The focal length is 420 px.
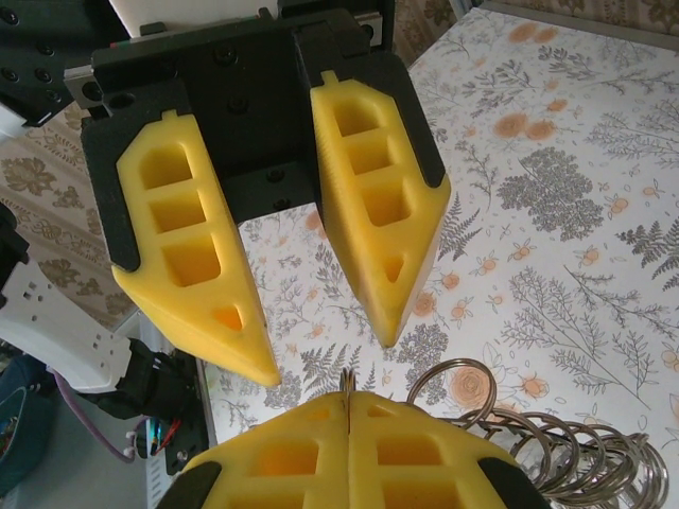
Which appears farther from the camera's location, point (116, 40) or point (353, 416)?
point (116, 40)

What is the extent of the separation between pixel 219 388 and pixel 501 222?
1.430 ft

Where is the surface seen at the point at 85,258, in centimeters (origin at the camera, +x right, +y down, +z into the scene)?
(-48.0, 0.8, 76.7)

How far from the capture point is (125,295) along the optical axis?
0.845m

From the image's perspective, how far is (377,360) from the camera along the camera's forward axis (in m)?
0.460

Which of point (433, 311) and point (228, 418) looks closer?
point (433, 311)

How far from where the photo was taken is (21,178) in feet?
2.134

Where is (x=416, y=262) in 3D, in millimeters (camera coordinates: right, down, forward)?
(16, 2, 92)

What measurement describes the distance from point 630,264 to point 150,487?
63.8 centimetres

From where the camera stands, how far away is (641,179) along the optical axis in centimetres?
39.1

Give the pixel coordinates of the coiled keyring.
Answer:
[552,461]

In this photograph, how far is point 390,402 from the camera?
0.270 feet

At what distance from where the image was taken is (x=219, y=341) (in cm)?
8.4

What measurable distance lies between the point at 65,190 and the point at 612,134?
0.791 m

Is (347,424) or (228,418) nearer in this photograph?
(347,424)

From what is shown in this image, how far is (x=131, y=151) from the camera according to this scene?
0.315 feet

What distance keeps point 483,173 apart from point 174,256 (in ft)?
1.562

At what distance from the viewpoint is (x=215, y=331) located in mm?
85
